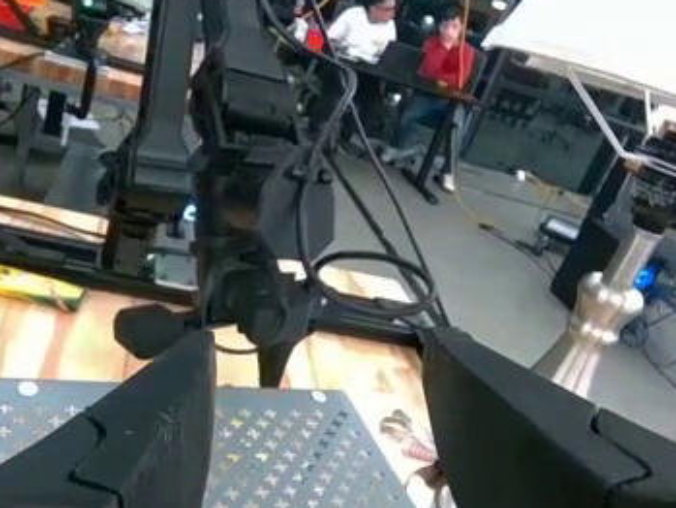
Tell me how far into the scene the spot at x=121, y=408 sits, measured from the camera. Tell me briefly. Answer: Roughly 74 mm from the viewpoint.
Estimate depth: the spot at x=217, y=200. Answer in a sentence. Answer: That's 447 mm.
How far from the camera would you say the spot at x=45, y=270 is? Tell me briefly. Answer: Looks like 634 mm.
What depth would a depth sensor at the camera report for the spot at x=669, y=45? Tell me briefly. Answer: Close to 301 mm.
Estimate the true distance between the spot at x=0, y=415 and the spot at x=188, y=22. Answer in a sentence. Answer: My estimate is 432 mm.
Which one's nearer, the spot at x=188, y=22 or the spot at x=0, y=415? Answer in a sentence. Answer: The spot at x=0, y=415 is nearer.
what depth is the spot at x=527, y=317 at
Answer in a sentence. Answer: The camera is 3291 mm from the spot at x=527, y=317.
